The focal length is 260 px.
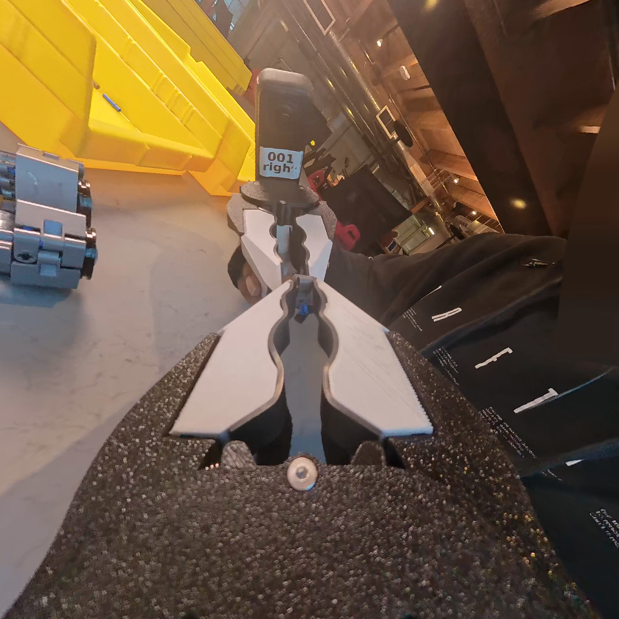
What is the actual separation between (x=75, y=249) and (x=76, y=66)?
0.133m

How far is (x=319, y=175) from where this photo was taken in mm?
1360

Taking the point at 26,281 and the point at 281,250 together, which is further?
the point at 281,250

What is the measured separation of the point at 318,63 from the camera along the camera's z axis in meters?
4.515

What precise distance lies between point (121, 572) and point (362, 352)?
0.072 meters

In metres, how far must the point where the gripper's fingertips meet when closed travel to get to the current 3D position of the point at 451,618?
0.131

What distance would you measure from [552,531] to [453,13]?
14.119 feet

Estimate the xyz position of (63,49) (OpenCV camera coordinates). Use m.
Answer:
(-0.153, -0.162, 0.162)

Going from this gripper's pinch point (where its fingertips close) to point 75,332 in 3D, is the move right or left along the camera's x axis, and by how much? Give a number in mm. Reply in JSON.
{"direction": "left", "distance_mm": 132}

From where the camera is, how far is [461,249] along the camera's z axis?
0.371 m

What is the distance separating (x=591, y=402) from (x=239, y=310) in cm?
30.2

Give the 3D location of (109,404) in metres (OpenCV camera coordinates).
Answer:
(-0.106, 0.050, 0.138)

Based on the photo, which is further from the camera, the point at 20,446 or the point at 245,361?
the point at 20,446

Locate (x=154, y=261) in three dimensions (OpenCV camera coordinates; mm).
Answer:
(-136, -42, 227)

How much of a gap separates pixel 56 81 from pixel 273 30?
5917mm

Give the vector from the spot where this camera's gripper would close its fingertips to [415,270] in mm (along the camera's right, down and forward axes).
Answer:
(163, -46, 247)

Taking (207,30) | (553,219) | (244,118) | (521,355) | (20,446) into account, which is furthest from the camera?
(553,219)

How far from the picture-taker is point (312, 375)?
0.305 metres

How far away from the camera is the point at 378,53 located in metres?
4.582

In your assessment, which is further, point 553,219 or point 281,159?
point 553,219

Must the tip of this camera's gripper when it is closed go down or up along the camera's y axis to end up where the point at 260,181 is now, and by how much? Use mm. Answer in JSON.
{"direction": "up", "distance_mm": 112}

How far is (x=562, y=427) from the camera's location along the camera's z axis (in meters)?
0.191

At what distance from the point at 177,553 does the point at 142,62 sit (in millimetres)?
482

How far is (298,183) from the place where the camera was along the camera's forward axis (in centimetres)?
26.5

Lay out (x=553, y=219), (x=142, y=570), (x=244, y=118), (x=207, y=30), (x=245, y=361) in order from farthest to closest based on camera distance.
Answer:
(x=553, y=219), (x=207, y=30), (x=244, y=118), (x=245, y=361), (x=142, y=570)

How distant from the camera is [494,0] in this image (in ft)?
8.296

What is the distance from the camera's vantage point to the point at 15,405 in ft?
0.367
